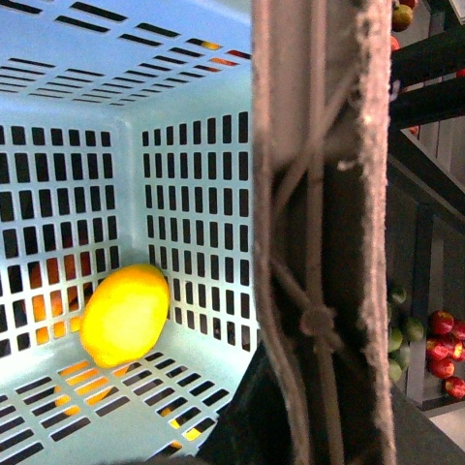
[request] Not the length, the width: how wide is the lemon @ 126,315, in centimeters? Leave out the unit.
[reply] 6.2
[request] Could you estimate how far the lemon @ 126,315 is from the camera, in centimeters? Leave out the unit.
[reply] 29.4
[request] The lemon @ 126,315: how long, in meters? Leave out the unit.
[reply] 0.088
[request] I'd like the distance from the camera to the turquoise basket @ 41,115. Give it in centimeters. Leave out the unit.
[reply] 27.8
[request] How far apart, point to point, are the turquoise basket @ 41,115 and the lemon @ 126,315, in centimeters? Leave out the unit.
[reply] 15.9
